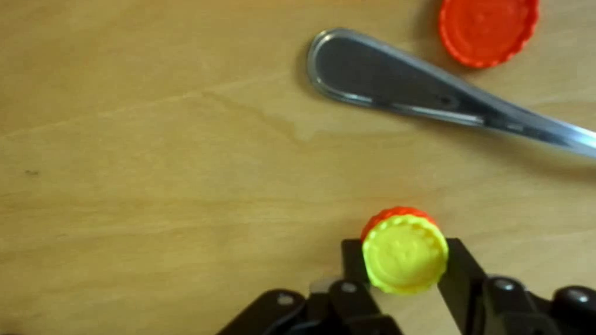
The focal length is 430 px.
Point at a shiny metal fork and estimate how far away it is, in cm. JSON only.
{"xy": [366, 74], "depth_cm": 15.5}
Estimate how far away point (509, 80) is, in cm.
15.3
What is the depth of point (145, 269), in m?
0.204
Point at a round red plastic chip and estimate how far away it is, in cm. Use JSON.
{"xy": [486, 27], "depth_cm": 14.4}
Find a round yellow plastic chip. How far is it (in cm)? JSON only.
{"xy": [406, 250], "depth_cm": 15.8}
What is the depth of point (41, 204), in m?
0.194
